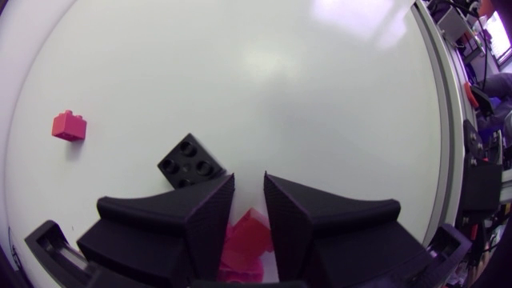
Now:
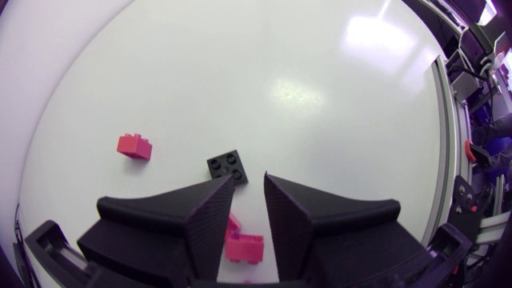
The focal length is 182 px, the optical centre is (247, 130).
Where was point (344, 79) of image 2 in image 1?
[306, 10]
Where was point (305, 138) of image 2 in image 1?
[258, 76]
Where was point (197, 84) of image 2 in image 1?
[130, 43]
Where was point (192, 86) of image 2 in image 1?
[125, 46]
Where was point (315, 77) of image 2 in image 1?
[268, 9]
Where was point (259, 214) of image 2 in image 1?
hidden
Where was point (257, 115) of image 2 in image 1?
[193, 58]
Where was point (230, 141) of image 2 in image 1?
[161, 95]
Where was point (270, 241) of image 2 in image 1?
hidden
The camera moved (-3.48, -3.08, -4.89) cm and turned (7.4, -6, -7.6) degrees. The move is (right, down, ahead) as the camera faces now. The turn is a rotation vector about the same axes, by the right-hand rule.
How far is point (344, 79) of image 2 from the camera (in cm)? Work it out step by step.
Same point in image 1: (306, 10)
Lens distortion: too large to triangulate
Estimated depth ≈ 21.5 cm
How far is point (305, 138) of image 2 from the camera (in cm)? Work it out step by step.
Same point in image 1: (258, 76)
Lens distortion: small
With the camera's turn undone = (258, 76) rotated by (-7.4, 6, 7.6) degrees = (282, 103)
Shift in y = 103 - 138 = -35 px
Pixels from centre = 103 - 130 = -27 px
Depth = (focal length × move down - pixels from centre × move ahead) / shift = (182 × (-3.08) - (-27) × (-4.89)) / (-35) = (-560.56 - 132.03) / (-35) = -692.59 / (-35) = 19.8 cm
